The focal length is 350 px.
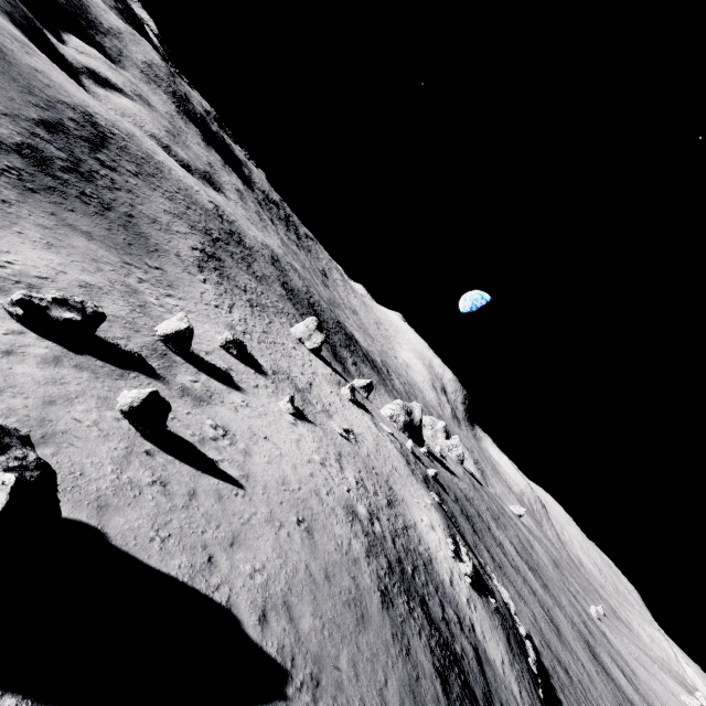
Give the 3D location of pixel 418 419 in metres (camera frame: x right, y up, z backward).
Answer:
(13.75, -13.98, -73.94)

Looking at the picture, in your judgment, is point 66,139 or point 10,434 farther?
point 66,139

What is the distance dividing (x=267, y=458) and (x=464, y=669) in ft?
45.7

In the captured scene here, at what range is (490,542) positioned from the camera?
199 ft

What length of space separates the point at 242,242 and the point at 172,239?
108ft

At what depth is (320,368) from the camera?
5397cm

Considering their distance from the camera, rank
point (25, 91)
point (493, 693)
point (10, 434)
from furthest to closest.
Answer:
1. point (25, 91)
2. point (493, 693)
3. point (10, 434)

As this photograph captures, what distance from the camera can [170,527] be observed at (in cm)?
944

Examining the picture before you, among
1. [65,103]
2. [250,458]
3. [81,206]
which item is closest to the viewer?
[250,458]

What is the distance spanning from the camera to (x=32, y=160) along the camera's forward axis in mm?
29203

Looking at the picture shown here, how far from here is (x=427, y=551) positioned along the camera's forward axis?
26.2 metres

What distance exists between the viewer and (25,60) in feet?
138

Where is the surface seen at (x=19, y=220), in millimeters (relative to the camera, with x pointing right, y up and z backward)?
(-20708, 8249, -21906)

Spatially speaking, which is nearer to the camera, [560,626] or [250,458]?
[250,458]

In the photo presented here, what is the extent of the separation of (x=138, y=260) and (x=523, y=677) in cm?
4629

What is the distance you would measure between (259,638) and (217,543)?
2.69m

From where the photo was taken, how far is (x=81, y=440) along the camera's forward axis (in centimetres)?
995

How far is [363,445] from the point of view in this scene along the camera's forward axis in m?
36.0

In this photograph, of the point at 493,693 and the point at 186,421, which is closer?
the point at 186,421

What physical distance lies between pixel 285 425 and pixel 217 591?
16.5 meters

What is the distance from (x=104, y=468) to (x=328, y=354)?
65786 mm

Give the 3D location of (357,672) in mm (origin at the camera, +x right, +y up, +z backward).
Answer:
(147, -9478, -10477)

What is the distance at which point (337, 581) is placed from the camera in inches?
520
